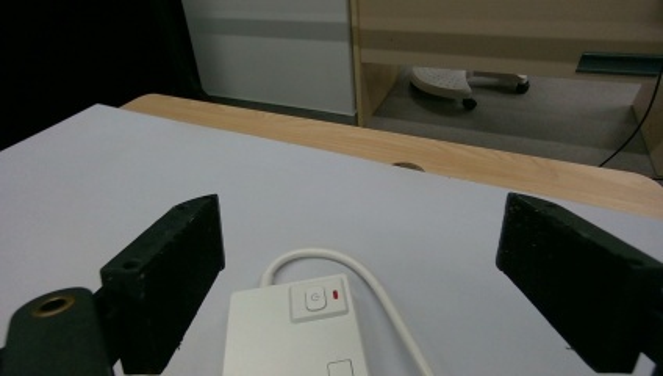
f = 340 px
approx. length of the square power button located at x=318, y=296 (cm) ... 3.7
the square power button located at x=318, y=296 physical width (cm) ... 2.5
the white power strip depth estimate (cm) ... 21.3
